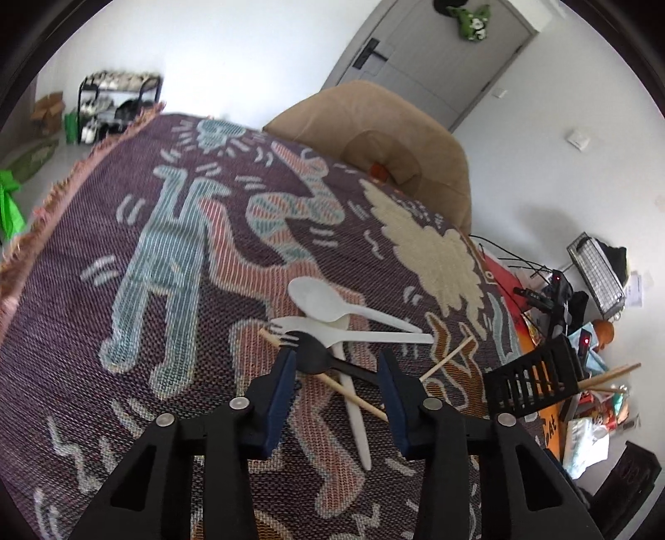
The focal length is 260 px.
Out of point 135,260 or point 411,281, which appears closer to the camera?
point 135,260

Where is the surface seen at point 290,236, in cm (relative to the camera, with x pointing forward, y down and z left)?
(24.9, -5.3, 4.4)

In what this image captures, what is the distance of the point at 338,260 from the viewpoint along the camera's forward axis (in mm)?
265

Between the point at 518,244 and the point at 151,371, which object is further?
the point at 518,244

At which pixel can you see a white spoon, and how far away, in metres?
(333,305), 0.208 metres

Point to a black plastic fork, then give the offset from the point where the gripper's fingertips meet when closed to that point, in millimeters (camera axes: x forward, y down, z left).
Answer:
(316, 357), offset (39, 12, 12)

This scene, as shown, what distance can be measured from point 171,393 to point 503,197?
1.334 m

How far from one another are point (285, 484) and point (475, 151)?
1630 mm

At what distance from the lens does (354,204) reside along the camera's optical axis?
349 millimetres

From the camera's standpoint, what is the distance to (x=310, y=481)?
0.132 m

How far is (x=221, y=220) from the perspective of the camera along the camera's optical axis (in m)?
0.218

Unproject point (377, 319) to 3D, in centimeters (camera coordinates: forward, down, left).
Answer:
(23.5, 2.8, -4.0)

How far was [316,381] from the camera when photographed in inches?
7.04

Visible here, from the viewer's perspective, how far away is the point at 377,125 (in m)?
0.527

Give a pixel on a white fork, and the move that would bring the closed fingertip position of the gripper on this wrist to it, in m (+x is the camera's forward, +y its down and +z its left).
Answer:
(333, 330), offset (0.066, -0.002, 0.001)

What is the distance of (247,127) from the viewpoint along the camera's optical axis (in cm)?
34.7

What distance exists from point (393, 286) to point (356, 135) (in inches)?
17.39

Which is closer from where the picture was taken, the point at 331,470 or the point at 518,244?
the point at 331,470

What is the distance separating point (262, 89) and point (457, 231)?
4.615ft

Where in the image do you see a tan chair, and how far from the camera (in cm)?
(387, 137), 54.5 cm

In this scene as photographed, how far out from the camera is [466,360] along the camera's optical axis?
0.280 metres
